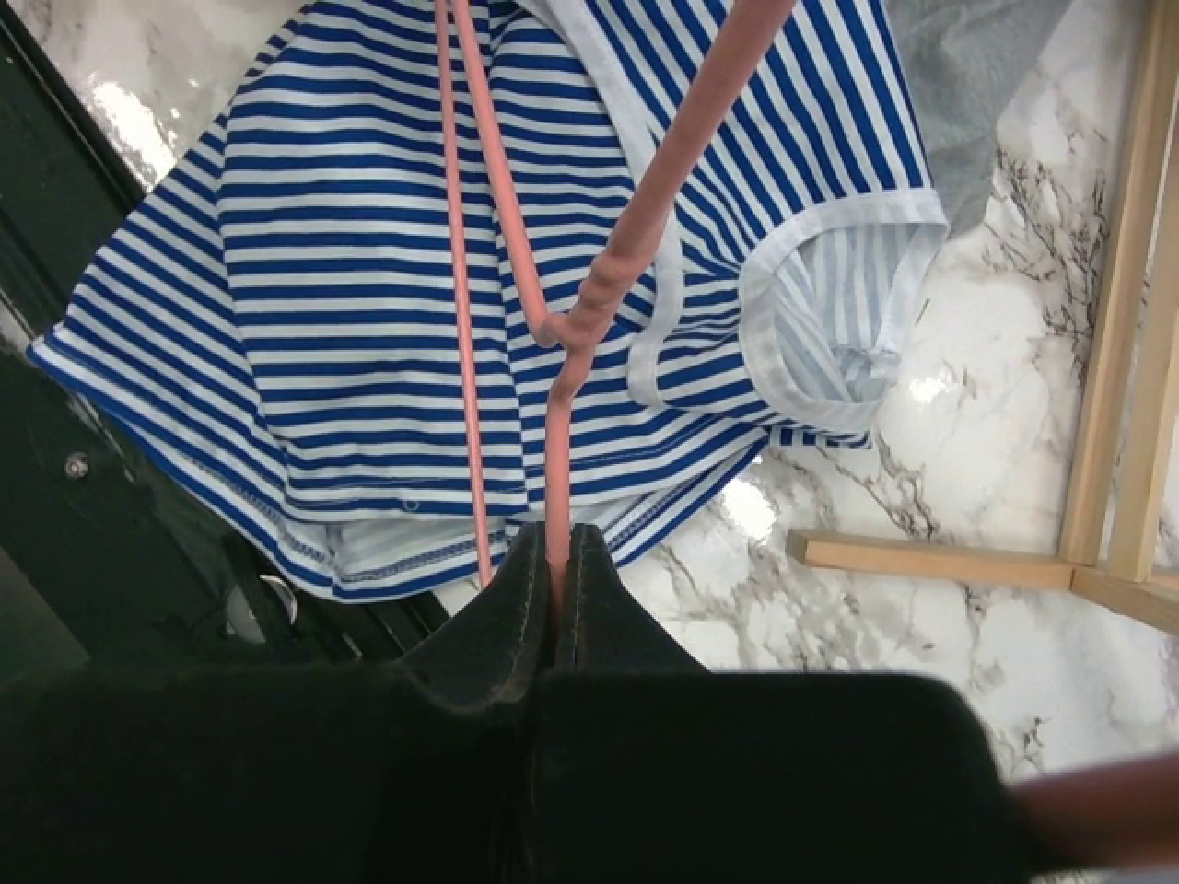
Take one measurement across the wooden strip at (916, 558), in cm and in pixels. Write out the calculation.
Actual span ≈ 12.8 cm
Edges: (786, 545), (1070, 575)
Span in pixels = sqrt((1070 - 786)^2 + (575 - 545)^2) = 286 px
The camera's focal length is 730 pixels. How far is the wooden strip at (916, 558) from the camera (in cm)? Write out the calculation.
Distance from the camera = focal length * actual span / span in pixels = 730 * 12.8 / 286 = 32.7 cm
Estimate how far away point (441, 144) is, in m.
0.277
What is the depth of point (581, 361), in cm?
10.4
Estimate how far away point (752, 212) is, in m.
0.292
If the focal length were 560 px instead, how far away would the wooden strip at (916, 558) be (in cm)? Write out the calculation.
Distance from the camera = focal length * actual span / span in pixels = 560 * 12.8 / 286 = 25.1 cm
